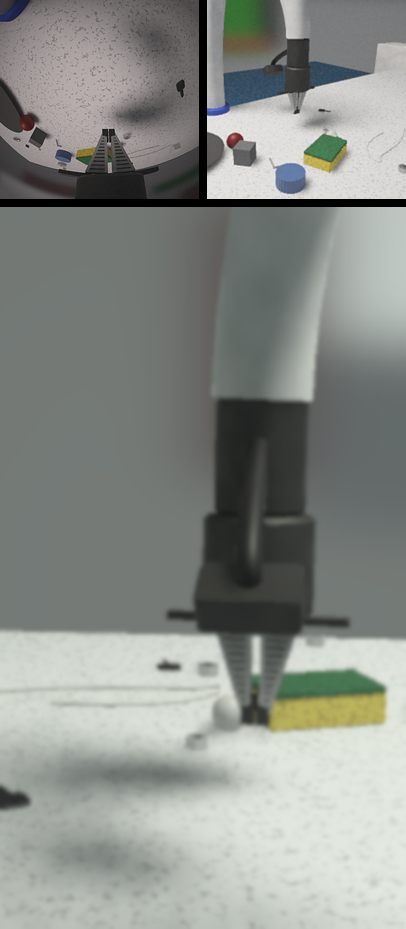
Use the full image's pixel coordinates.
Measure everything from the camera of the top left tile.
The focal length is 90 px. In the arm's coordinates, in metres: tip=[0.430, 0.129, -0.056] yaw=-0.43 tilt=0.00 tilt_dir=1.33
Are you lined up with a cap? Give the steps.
Cap: pixel (63, 156)
Spot straight below the gripper: (107, 112)
Offset right in the picture ≈ -0.131 m
Offset up in the picture ≈ -0.178 m
Picture right, in the arm's axes = (cos(yaw), sin(yaw)) = (cos(-0.43), sin(-0.43)) = (0.909, -0.417)
Picture up, in the arm's axes = (-sin(yaw), cos(yaw)) = (0.417, 0.909)
Move = offset right × picture right + offset up × picture up = -0.131 × (0.909, -0.417) + (-0.178) × (0.417, 0.909) = (-0.193, -0.107) m
Target = tip + move = (0.430, 0.129) + (-0.193, -0.107) = (0.237, 0.022) m
Length of the move = √((-0.193)² + (-0.107)²) = 0.221 m
Lined up (within 0.02 m)? 0.221 ≥ 0.02, so no
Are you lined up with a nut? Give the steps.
Nut: pixel (126, 135)
Spot straight below the gripper: (107, 112)
Offset right in the picture ≈ 0.047 m
Offset up in the picture ≈ -0.065 m
Picture right, in the arm's axes = (cos(yaw), sin(yaw)) = (cos(-0.43), sin(-0.43)) = (0.909, -0.417)
Picture up, in the arm's axes = (-sin(yaw), cos(yaw)) = (0.417, 0.909)
Move = offset right × picture right + offset up × picture up = 0.047 × (0.909, -0.417) + (-0.065) × (0.417, 0.909) = (0.016, -0.079) m
Target = tip + move = (0.430, 0.129) + (0.016, -0.079) = (0.446, 0.050) m
Length of the move = √(0.016² + (-0.079)²) = 0.081 m
Lined up (within 0.02 m)? 0.081 ≥ 0.02, so no
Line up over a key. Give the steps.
Key: pixel (180, 87)
Spot straight below the gripper: (107, 112)
Offset right in the picture ≈ 0.142 m
Offset up in the picture ≈ 0.060 m
Picture right, in the arm's axes = (cos(yaw), sin(yaw)) = (cos(-0.43), sin(-0.43)) = (0.909, -0.417)
Picture up, in the arm's axes = (-sin(yaw), cos(yaw)) = (0.417, 0.909)
Move = offset right × picture right + offset up × picture up = 0.142 × (0.909, -0.417) + 0.060 × (0.417, 0.909) = (0.154, -0.005) m
Target = tip + move = (0.430, 0.129) + (0.154, -0.005) = (0.584, 0.124) m
Length of the move = √(0.154² + (-0.005)²) = 0.154 m
Lined up to begin with (within 0.02 m)? 0.154 ≥ 0.02, so no
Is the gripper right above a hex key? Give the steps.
Hex key: pixel (57, 144)
Spot straight below the gripper: (107, 112)
Offset right in the picture ≈ -0.141 m
Offset up in the picture ≈ -0.133 m
Picture right, in the arm's axes = (cos(yaw), sin(yaw)) = (cos(-0.43), sin(-0.43)) = (0.909, -0.417)
Picture up, in the arm's axes = (-sin(yaw), cos(yaw)) = (0.417, 0.909)
Move = offset right × picture right + offset up × picture up = -0.141 × (0.909, -0.417) + (-0.133) × (0.417, 0.909) = (-0.184, -0.062) m
Target = tip + move = (0.430, 0.129) + (-0.184, -0.062) = (0.246, 0.067) m
Length of the move = √((-0.184)² + (-0.062)²) = 0.194 m
Lined up (within 0.02 m)? 0.194 ≥ 0.02, so no
